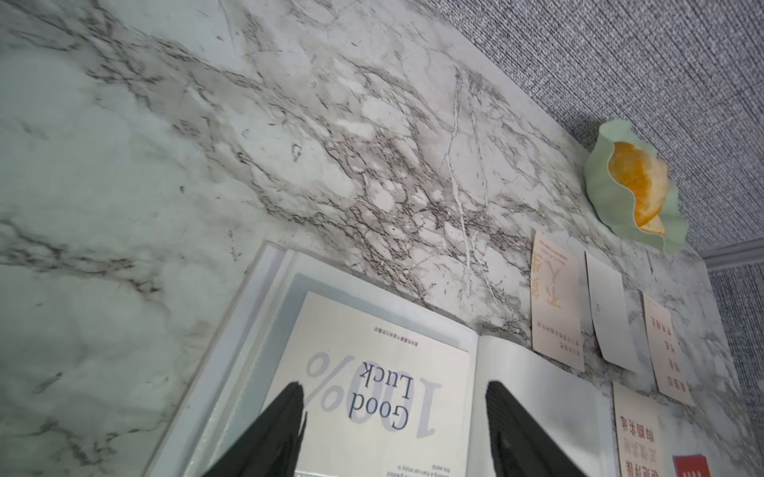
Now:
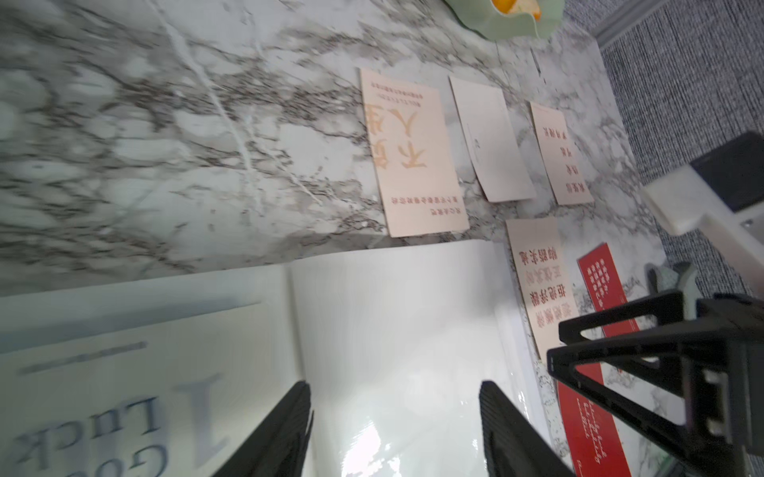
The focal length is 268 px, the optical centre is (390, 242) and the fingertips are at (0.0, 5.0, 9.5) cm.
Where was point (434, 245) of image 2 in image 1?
[560, 369]
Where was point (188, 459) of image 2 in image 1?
[415, 428]
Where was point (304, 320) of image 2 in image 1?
[483, 377]
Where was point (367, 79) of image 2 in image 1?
[537, 237]
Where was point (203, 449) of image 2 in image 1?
[422, 427]
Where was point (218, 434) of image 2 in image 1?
[431, 423]
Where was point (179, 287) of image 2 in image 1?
[432, 319]
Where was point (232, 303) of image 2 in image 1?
[454, 344]
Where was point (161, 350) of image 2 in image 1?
[422, 353]
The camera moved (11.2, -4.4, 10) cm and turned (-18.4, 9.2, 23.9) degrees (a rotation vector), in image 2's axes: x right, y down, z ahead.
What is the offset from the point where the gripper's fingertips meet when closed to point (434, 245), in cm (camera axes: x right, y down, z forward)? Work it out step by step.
Same point in image 1: (560, 369)
Lens distortion: small
With the camera's turn undone = (560, 369) rotated by (18.4, -9.2, -23.9) degrees = (513, 212)
Disparity in x = 513 - 434 = 79 px
Pixels from centre = 513 - 390 = 123 px
Depth = (focal length · move right - pixels from centre · move ahead) / disparity = (268 · 11.2 - 123 · 10) / 79 = (3001.6 - 1230) / 79 = 1771.6 / 79 = 22.4 cm
Right of the camera = (x - centre x) · depth / focal length = (434 - 390) · 22.4 / 268 = 3.7 cm
Down from the camera = (y - centre y) · depth / focal length = (245 - 242) · 22.4 / 268 = 0.3 cm
From the fingertips = (right, down, depth) - fingertips = (3.7, 0.3, 22.4) - (0.0, 5.0, 9.5) = (3.7, -4.7, 12.9) cm
Between the fingers? no
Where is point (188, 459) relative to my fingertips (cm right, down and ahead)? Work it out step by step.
Same point in image 1: (415, 428)
Lens distortion: small
With the camera's turn undone = (415, 428) rotated by (18.4, -9.2, -23.9) degrees = (418, 308)
Disparity in x = 418 - 188 = 230 px
Pixels from centre = 418 - 390 = 28 px
Depth = (focal length · move right - pixels from centre · move ahead) / disparity = (268 · 11.2 - 28 · 10) / 230 = (3001.6 - 280) / 230 = 2721.6 / 230 = 11.8 cm
Right of the camera ≈ -9.0 cm
Down from the camera ≈ 9.0 cm
From the fingertips = (right, down, depth) - fingertips = (-9.0, 9.0, 11.8) - (0.0, 5.0, 9.5) = (-9.0, 4.0, 2.3) cm
Between the fingers? no
